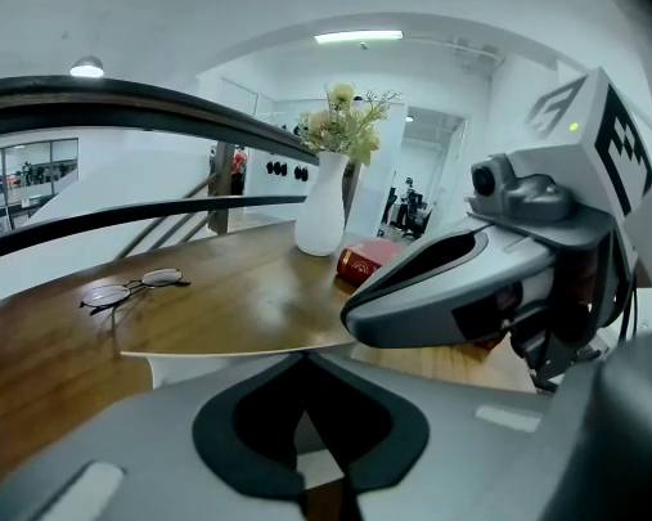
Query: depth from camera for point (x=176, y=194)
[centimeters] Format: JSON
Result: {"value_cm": 144.1}
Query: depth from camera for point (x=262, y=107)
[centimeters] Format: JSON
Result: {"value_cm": 291.6}
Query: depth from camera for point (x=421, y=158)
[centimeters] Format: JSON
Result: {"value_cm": 367.5}
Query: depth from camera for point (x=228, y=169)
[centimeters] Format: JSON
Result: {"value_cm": 172.8}
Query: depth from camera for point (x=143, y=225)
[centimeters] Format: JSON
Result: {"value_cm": 123.1}
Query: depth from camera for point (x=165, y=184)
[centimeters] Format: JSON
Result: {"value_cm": 131.1}
